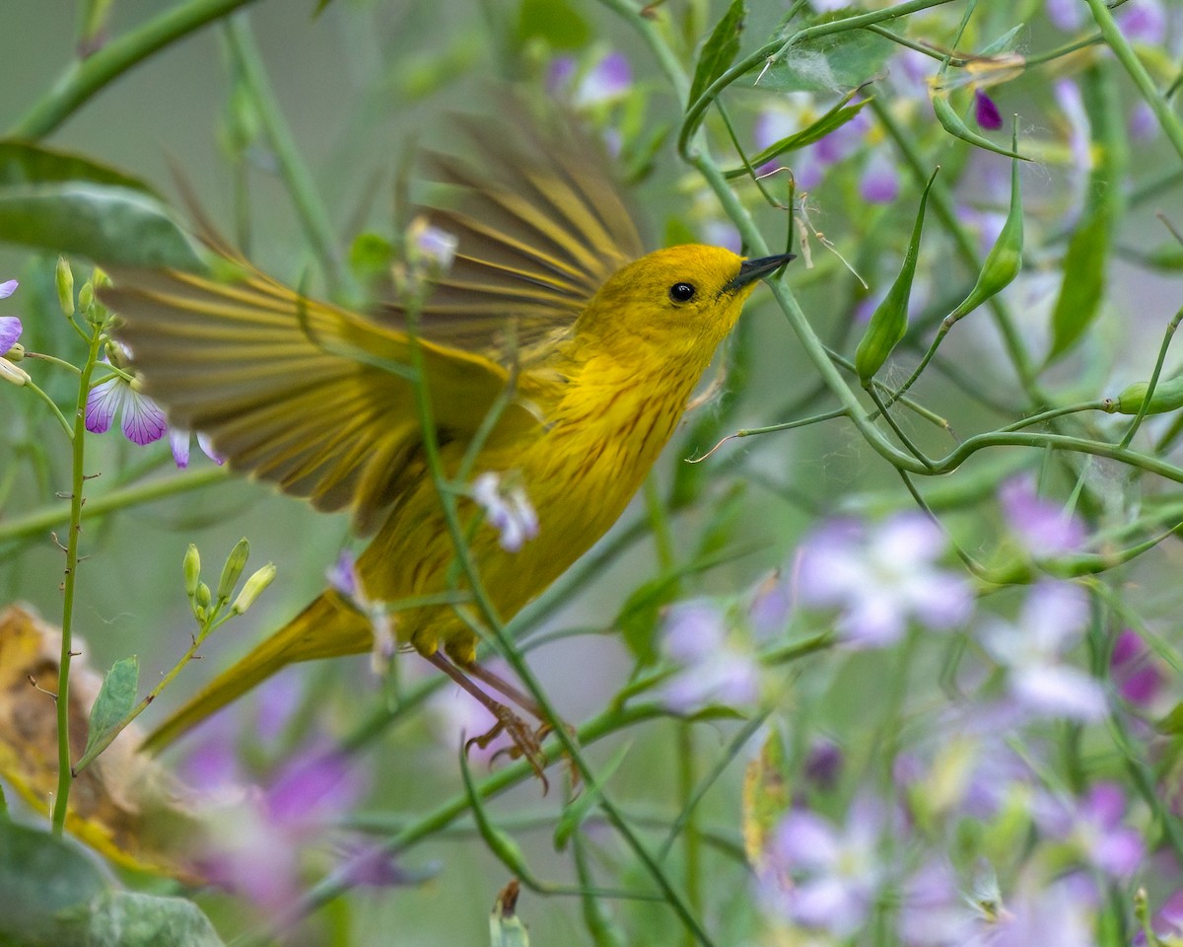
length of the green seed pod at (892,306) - 2.9cm.
